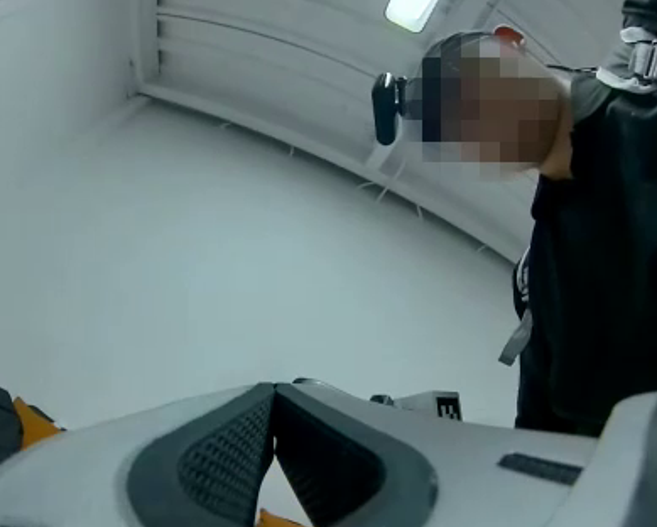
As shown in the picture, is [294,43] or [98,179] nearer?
[98,179]

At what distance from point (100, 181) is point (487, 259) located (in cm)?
305.7

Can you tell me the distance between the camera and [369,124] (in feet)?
5.632

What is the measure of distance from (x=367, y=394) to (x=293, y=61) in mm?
2038

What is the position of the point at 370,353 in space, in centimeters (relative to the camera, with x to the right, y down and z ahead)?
(23.4, 47.8, 134.0)

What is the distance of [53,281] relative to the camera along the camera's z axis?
2.550 ft

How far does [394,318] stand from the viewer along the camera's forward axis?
59.58 inches

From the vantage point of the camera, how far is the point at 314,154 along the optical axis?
1768mm

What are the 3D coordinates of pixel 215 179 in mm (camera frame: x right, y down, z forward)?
(-703, -541, 1462)

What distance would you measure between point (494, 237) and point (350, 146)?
1.396 metres

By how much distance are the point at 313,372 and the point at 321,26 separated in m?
1.948

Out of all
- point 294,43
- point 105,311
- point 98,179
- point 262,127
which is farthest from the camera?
point 262,127

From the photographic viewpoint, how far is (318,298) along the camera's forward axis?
136.7 centimetres

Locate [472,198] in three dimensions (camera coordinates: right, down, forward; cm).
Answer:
(118.9, -52.0, 201.1)

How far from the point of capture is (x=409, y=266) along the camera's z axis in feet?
5.812

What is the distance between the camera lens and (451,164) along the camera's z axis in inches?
71.94

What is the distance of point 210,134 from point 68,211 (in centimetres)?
113.3

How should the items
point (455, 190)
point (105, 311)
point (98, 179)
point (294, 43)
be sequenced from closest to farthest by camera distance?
point (105, 311) < point (98, 179) < point (294, 43) < point (455, 190)

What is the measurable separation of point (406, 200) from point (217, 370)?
1.888 metres

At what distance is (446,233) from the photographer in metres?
2.136

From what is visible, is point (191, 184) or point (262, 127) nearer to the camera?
point (191, 184)

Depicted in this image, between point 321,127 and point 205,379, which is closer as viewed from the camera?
point 205,379

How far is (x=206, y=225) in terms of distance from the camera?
1.287m
